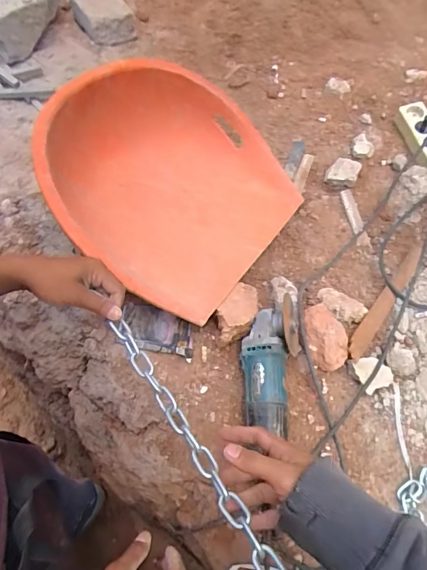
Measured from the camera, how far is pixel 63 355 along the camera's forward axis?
70.4 centimetres

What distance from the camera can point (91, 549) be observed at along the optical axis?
1.131 meters

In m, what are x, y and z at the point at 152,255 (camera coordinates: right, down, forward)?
(-0.109, -0.053, 0.745)

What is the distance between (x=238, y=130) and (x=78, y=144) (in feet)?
1.054

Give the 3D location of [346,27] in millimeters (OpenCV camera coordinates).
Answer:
(351, -680, 1096)

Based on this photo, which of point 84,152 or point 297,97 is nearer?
point 84,152

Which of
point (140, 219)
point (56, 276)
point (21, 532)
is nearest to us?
point (21, 532)

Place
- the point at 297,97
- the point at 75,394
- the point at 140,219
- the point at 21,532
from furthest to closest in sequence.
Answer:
the point at 297,97, the point at 140,219, the point at 75,394, the point at 21,532

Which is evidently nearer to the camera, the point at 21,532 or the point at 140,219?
the point at 21,532

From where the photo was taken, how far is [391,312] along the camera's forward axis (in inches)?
28.95

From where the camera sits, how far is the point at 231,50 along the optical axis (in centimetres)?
106.6

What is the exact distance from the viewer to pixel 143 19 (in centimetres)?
106.5

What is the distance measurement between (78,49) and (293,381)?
0.875 metres

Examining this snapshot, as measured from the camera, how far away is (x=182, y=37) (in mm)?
1041

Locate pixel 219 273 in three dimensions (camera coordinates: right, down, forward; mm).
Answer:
(10, -19, 712)

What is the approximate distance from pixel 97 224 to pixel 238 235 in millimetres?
262

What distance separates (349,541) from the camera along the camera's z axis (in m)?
0.320

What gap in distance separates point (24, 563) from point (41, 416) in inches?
39.96

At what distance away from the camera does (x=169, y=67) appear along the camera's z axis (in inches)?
30.80

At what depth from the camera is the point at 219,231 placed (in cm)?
78.1

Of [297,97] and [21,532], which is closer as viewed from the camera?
[21,532]

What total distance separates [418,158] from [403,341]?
39.4 cm

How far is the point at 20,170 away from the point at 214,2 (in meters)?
0.717
